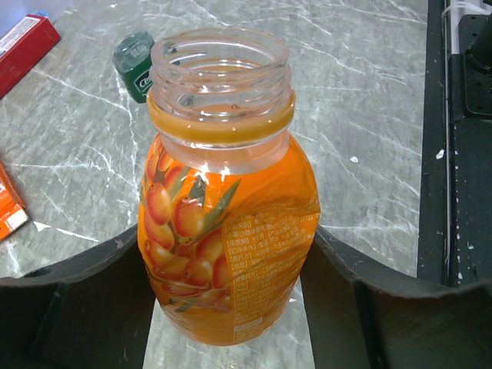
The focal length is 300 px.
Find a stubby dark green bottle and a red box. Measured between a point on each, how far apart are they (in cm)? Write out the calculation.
Stubby dark green bottle: pixel (132, 61), depth: about 36.1 cm
Red box: pixel (33, 38), depth: about 53.1 cm
Difference in the image plane: about 26.7 cm
Depth difference = 53.1 - 36.1 = 17.0 cm
Straight-line distance = sqrt(difference in the image plane^2 + depth difference^2) = sqrt(26.7^2 + 17.0^2) = 31.7 cm
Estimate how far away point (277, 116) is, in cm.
7.5
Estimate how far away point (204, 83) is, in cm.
6.8
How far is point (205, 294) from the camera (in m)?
0.098
